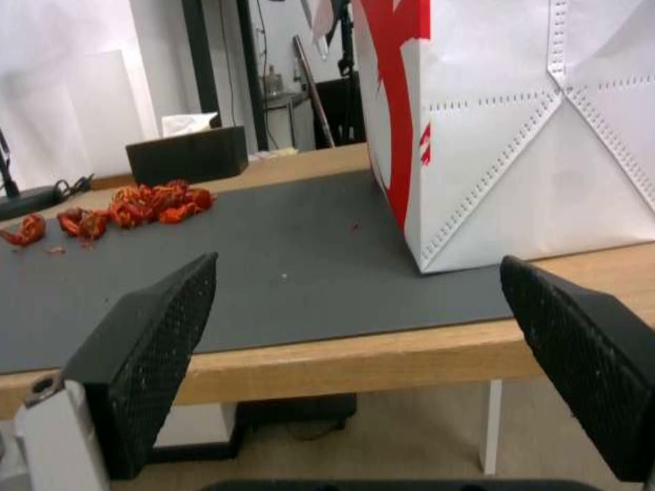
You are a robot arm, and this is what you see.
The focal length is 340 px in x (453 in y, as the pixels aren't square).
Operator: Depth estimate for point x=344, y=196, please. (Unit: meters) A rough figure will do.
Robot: approx. 0.48 m
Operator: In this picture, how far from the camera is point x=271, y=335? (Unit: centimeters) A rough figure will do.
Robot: approx. 24 cm
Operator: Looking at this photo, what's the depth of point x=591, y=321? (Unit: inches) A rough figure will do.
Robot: approx. 3 in
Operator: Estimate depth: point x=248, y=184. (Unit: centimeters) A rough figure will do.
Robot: approx. 64 cm
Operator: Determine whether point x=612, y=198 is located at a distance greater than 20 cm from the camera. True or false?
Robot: true
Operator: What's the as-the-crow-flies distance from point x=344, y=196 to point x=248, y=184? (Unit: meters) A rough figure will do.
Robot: approx. 0.24 m
